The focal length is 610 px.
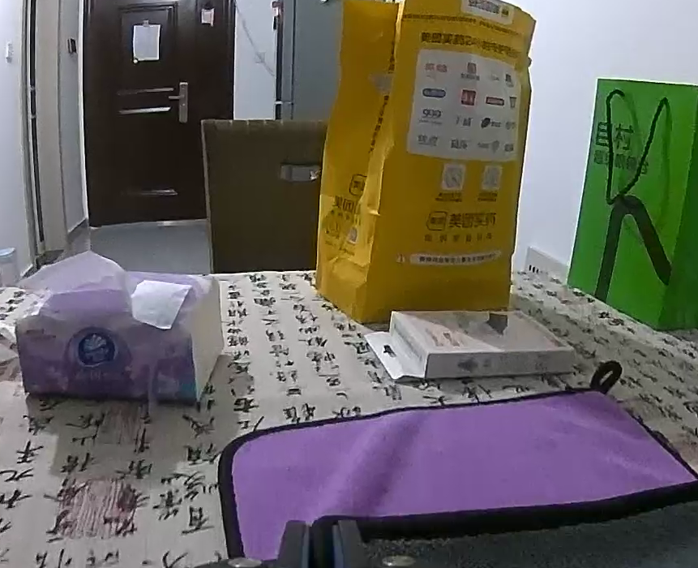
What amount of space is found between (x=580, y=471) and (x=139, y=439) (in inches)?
10.40

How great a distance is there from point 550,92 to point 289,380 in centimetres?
140.9

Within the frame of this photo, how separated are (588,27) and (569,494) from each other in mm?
1370

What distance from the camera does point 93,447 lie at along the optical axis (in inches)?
13.06

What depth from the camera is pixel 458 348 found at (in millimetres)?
448

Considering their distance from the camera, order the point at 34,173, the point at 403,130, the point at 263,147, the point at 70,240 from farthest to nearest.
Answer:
1. the point at 70,240
2. the point at 34,173
3. the point at 263,147
4. the point at 403,130

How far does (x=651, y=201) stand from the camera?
60.1 cm

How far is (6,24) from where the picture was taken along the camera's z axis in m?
2.60

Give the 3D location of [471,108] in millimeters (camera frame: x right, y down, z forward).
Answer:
(103, -151, 493)

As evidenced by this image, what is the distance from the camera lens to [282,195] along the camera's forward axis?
121.2 centimetres

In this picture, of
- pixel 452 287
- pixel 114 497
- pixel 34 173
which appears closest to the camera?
pixel 114 497

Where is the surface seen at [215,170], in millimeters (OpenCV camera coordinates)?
(-263, -231, 1183)

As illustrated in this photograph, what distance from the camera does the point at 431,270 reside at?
1.791ft

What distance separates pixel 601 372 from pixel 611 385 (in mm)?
14

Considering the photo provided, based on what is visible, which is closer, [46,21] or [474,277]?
[474,277]

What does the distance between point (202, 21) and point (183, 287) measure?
4410 mm

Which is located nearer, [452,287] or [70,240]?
[452,287]

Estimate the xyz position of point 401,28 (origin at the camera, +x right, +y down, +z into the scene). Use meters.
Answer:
(0.046, -0.221, 0.489)

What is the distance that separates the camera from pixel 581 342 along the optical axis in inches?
21.35

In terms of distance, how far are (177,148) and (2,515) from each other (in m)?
4.42

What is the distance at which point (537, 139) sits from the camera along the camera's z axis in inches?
64.53

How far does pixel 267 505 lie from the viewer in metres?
0.28
